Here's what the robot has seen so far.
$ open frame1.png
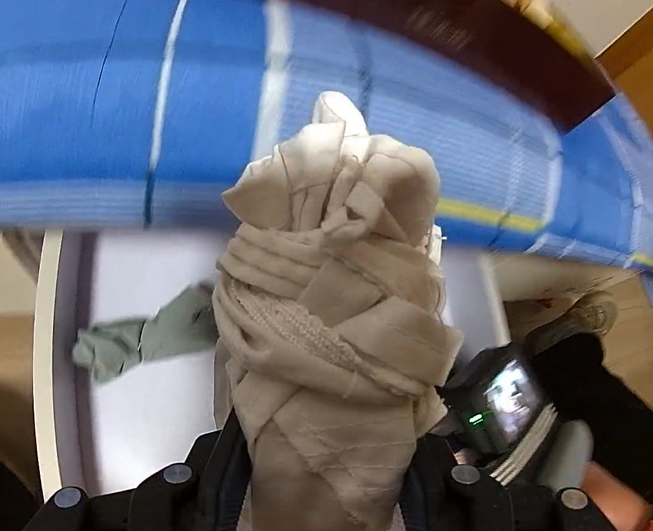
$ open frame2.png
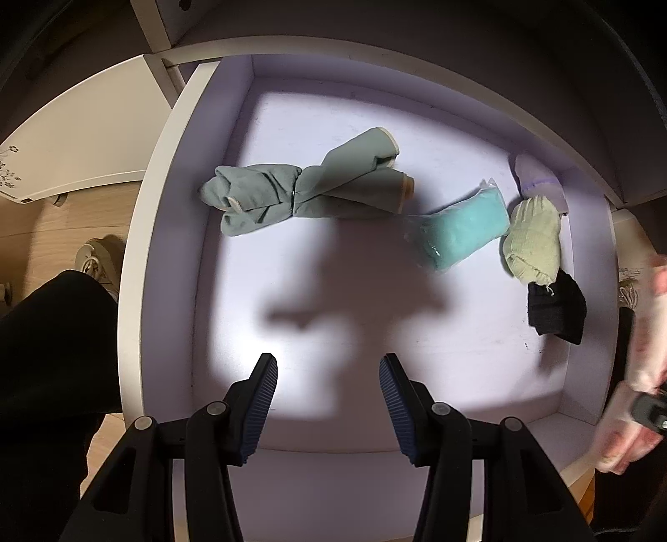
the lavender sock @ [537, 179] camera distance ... 19cm
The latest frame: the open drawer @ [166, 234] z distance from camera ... 13cm
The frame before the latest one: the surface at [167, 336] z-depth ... 30cm
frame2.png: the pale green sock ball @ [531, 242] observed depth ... 17cm
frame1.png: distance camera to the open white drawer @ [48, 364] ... 21cm
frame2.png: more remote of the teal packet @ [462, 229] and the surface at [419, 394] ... the teal packet @ [462, 229]
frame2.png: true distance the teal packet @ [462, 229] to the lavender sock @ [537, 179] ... 13cm
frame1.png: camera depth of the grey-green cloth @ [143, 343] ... 30cm
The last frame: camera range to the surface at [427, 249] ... 20cm
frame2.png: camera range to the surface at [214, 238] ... 19cm
